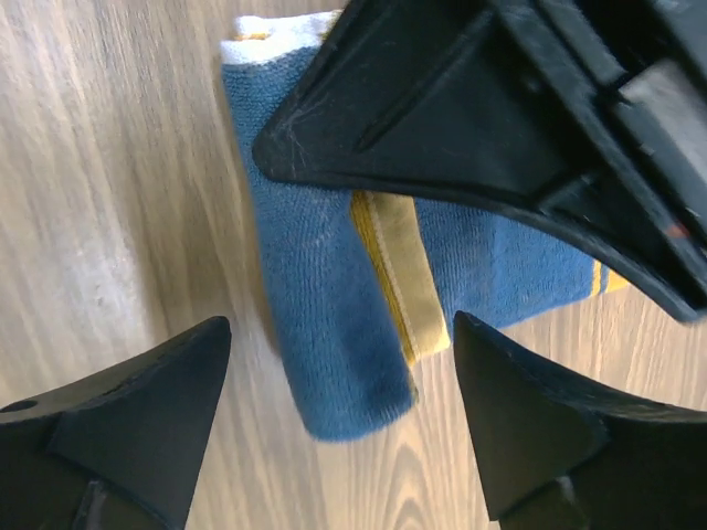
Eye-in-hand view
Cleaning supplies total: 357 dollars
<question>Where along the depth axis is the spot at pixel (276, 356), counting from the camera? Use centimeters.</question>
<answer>18.0</answer>
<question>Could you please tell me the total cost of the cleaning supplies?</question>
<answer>The cleaning supplies cost 357 dollars in total.</answer>
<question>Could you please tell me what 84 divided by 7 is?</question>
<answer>84 divided by 7 is 12.</answer>
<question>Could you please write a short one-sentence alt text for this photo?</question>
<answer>A black gripper hovers over a folded blue cloth with yellow and white trim on a wood-grain surface.</answer>
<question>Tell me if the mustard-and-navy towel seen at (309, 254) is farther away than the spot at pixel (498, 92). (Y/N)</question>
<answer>Y</answer>
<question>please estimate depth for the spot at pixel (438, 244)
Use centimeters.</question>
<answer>16.6</answer>
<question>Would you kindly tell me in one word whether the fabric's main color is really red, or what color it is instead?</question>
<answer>Blue</answer>
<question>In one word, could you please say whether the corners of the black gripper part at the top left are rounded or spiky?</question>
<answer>Rounded</answer>
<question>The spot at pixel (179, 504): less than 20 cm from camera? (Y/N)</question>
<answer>Y</answer>
